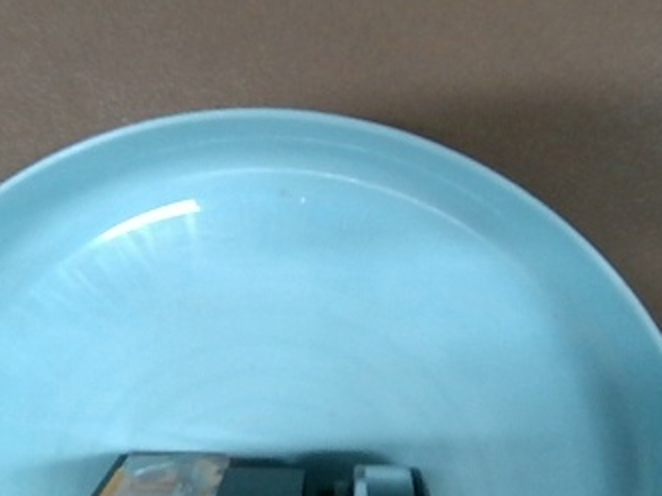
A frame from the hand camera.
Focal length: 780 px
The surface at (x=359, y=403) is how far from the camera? 16.7 cm
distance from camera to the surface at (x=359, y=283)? 16.2 cm
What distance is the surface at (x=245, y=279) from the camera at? 16.4 cm
